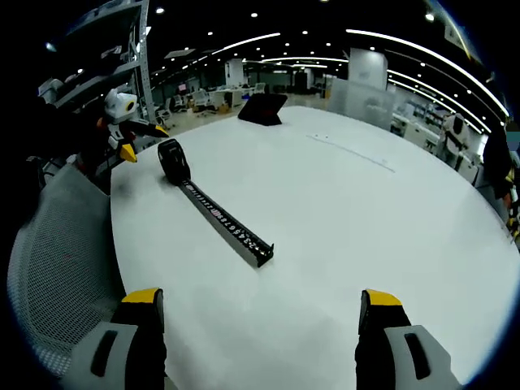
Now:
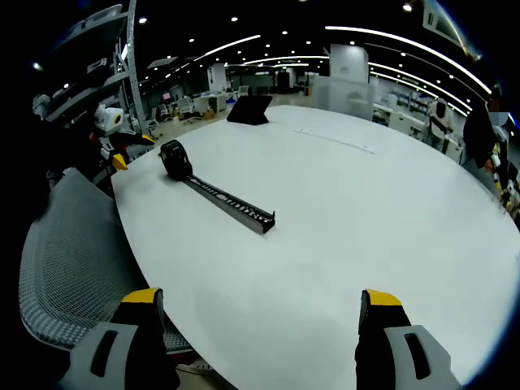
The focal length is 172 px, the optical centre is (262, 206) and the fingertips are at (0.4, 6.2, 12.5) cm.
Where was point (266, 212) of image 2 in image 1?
[264, 242]
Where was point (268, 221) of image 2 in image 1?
[265, 254]
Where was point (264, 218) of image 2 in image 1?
[261, 250]
